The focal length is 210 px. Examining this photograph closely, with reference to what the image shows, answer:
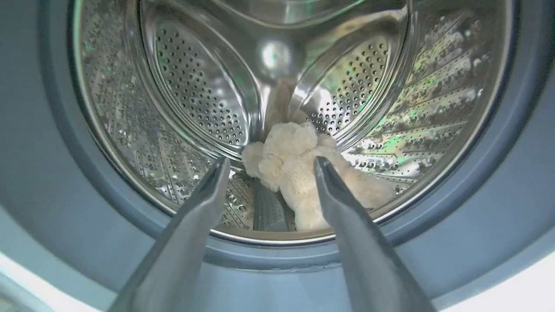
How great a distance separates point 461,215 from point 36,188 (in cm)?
28.3

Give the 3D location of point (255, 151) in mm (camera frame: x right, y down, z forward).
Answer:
(-42, 0, 433)

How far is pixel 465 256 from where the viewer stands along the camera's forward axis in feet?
0.497

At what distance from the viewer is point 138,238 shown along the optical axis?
0.164 metres

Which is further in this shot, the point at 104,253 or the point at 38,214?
the point at 104,253

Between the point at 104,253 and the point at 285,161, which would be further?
the point at 285,161

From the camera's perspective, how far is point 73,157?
0.134 metres

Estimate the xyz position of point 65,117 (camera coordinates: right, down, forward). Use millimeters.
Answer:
(-134, -22, 131)

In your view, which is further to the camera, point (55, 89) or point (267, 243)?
point (267, 243)

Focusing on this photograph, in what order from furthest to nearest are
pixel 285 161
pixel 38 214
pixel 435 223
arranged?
pixel 285 161 > pixel 435 223 > pixel 38 214

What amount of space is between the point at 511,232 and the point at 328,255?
0.148m

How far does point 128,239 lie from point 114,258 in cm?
1.9

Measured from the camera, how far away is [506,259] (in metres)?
0.131

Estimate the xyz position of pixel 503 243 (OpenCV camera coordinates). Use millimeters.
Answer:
(155, 63, 135)

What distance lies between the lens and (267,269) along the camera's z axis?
0.219 meters

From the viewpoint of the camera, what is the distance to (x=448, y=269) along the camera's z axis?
0.156 m

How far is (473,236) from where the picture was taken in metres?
0.154

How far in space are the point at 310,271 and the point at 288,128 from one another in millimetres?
242

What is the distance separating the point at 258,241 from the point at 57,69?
0.226m

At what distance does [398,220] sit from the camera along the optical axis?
0.686 feet

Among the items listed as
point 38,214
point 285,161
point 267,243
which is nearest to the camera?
point 38,214

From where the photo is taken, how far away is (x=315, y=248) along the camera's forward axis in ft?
0.776

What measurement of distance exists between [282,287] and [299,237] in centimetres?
5.9
